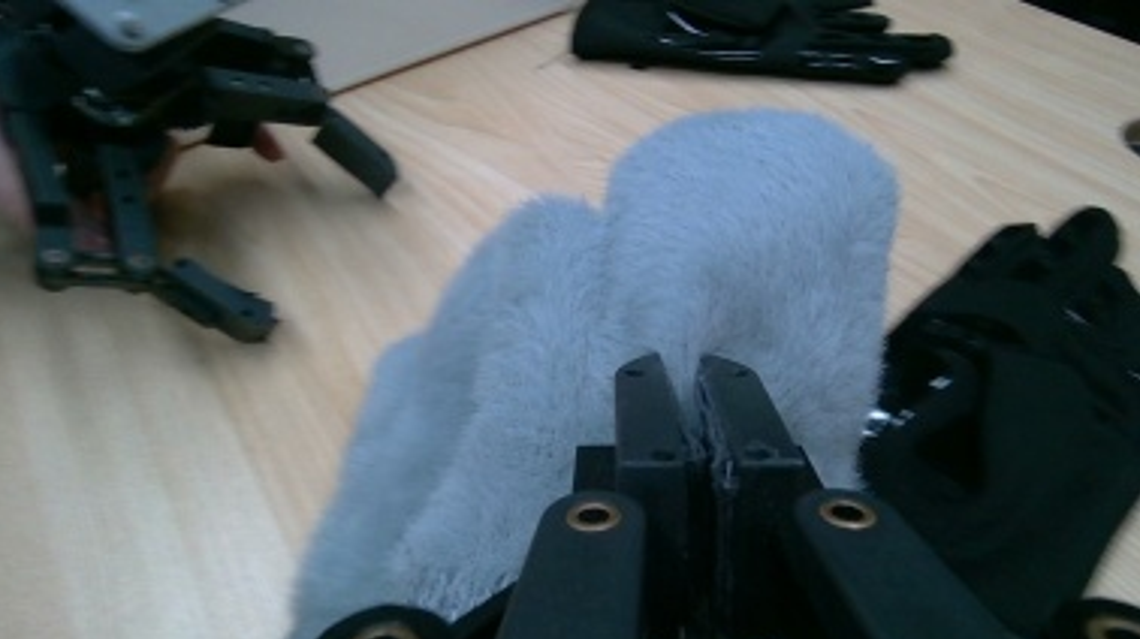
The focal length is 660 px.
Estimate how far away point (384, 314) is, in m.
0.269
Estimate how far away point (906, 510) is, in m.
0.195
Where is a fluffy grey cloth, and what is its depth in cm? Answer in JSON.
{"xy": [728, 260], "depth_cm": 13.1}
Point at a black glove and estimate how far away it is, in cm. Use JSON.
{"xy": [1051, 378], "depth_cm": 22.3}
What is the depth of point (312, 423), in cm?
23.6
